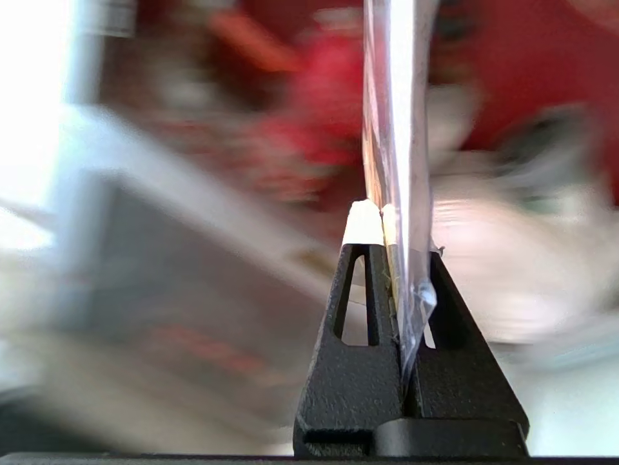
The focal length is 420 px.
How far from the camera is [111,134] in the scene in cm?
44.9

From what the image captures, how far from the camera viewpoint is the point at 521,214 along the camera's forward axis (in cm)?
40.3

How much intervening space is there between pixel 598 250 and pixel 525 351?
194 millimetres

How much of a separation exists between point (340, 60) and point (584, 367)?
460 millimetres

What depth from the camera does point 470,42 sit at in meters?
0.400

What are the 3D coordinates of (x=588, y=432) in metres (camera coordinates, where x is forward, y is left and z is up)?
(0.442, -0.315, -0.226)

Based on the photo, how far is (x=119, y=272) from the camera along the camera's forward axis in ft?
2.250

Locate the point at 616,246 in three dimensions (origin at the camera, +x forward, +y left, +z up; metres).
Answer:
(0.405, -0.319, -0.014)

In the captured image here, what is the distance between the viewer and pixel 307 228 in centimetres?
47.2

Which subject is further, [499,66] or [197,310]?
[197,310]

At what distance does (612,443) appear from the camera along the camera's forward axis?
16.26 inches

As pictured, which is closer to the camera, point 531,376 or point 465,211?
point 465,211

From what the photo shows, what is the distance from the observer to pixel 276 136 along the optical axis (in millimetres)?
465

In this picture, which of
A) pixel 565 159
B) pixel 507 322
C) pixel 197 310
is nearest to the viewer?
pixel 565 159

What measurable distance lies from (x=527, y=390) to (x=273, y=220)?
0.402 m

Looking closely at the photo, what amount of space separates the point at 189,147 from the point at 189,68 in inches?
3.17

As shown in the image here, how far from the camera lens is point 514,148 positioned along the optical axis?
1.446 ft
